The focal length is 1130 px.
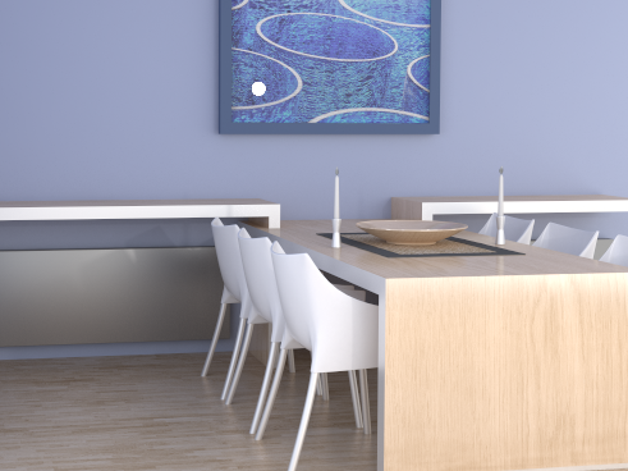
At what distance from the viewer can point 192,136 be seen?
20.0 feet

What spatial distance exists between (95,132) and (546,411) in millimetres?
2892

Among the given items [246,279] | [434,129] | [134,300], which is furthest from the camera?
[434,129]

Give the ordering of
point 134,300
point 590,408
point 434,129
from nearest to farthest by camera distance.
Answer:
1. point 590,408
2. point 134,300
3. point 434,129

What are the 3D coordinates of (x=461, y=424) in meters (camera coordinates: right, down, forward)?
(0.51, 0.66, 4.10)

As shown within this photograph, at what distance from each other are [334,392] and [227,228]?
92 centimetres

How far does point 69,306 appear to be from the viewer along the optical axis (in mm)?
5905

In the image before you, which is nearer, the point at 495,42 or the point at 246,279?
the point at 246,279

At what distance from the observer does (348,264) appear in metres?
4.36

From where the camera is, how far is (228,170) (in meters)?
6.16

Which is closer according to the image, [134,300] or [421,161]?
[134,300]

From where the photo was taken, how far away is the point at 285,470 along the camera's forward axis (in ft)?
13.6

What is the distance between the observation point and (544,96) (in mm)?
6643

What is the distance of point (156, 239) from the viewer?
6082mm

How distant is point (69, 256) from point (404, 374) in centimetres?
248

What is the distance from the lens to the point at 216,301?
6.13 m

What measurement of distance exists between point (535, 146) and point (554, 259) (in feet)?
7.11

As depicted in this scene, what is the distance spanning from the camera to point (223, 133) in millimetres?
6058

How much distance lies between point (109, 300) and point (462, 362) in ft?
8.11

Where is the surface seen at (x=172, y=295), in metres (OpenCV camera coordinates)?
(-0.76, 0.32, 6.05)

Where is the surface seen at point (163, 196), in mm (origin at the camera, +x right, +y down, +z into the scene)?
(-813, -210, 6071)

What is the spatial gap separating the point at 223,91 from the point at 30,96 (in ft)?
3.36

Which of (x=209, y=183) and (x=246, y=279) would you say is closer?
(x=246, y=279)
